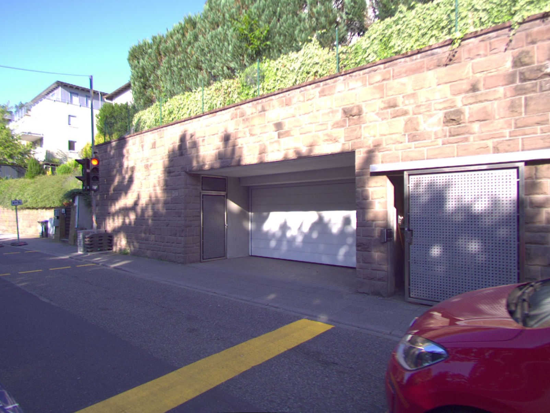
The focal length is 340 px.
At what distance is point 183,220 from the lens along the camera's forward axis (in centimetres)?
924

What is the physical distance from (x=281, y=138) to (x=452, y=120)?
10.3 ft

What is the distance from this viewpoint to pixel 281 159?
7300mm

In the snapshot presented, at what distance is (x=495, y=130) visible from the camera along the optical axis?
4.87 metres

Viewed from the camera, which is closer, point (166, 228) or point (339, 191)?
point (339, 191)

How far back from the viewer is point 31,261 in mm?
9927

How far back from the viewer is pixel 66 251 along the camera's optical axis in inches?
479

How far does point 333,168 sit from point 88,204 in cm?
1110

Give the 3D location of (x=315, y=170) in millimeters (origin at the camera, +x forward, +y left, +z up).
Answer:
(9005, -1044, 916)

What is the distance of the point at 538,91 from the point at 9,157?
3722cm

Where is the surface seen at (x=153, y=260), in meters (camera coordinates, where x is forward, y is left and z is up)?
(9.85, 3.55, -1.52)

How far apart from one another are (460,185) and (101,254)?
35.1 ft

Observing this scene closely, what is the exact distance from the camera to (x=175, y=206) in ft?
30.9

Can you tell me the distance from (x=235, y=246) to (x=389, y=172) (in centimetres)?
608

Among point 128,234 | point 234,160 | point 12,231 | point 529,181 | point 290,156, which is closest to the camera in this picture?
point 529,181

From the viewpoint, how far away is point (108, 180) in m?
11.9

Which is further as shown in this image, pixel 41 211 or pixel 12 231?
pixel 12 231

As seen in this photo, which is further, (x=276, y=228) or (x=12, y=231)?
(x=12, y=231)

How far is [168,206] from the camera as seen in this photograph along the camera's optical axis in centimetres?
964

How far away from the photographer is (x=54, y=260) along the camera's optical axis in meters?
10.2

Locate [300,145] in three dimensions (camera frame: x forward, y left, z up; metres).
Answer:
(6.86, -0.49, 1.19)

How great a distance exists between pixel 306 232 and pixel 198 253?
3106 mm

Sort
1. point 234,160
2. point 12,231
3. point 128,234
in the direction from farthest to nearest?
point 12,231 > point 128,234 > point 234,160
